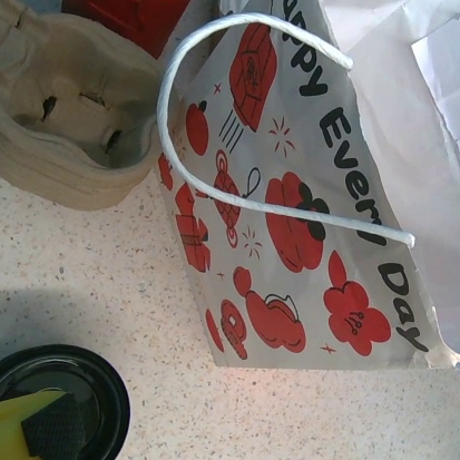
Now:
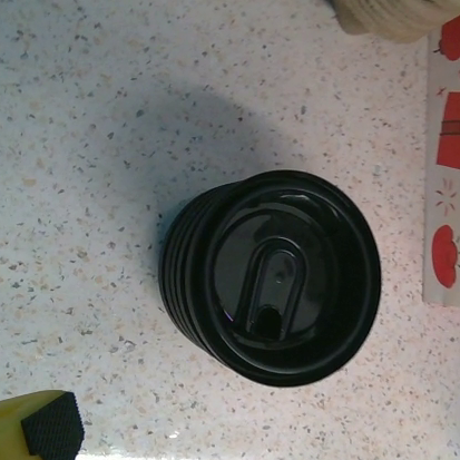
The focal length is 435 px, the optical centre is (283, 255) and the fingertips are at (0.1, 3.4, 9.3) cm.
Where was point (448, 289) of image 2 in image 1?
[224, 354]
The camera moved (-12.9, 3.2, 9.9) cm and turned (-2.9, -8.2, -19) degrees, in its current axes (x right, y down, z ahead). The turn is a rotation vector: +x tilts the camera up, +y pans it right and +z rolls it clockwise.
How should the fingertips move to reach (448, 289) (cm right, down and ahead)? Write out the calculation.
Match in image 1: (224, 354)
Lens distortion: small
Without the rotation = (224, 354) rotated by (2.9, 8.2, 19) degrees = (261, 316)
Disparity in x = 261 - 448 = -187 px
Pixels from centre = 261 - 283 = -22 px
Depth = (focal length * move right - pixels from centre * move ahead) / disparity = (435 * (-12.9) - (-22) * 9.9) / (-187) = (-5611.5 - (-217.8)) / (-187) = -5393.7 / (-187) = 28.8 cm
Right of the camera = (x - centre x) * depth / focal length = (448 - 283) * 28.8 / 435 = 10.9 cm
Down from the camera = (y - centre y) * depth / focal length = (289 - 255) * 28.8 / 435 = 2.3 cm
Offset = (right, down, depth) - fingertips = (10.9, 2.3, 28.8) - (0.1, 3.4, 9.3) = (10.8, -1.1, 19.5) cm
Between the fingers? no
